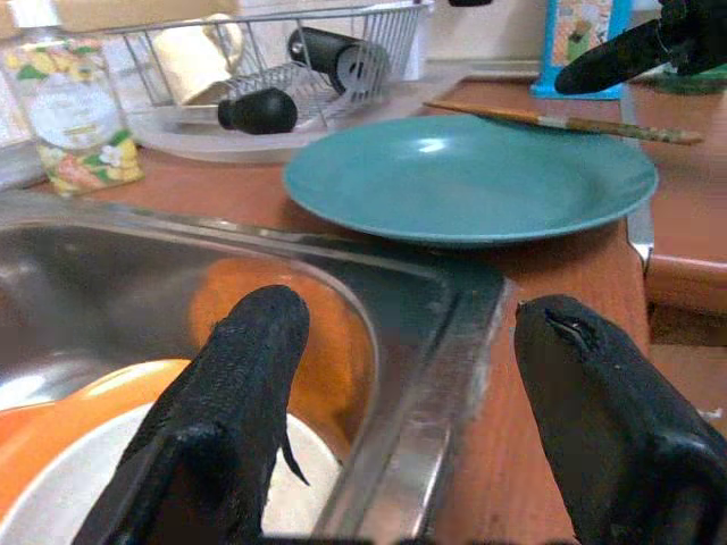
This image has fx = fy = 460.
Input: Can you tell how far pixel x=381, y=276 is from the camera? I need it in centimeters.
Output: Roughly 26 centimeters
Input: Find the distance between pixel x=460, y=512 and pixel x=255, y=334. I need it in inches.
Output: Roughly 4 inches
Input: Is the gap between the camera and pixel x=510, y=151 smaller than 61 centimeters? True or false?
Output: True
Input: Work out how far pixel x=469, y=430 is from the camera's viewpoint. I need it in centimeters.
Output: Roughly 17 centimeters
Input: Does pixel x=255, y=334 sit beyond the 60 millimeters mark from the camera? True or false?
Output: True
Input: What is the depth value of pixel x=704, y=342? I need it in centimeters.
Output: Roughly 30 centimeters
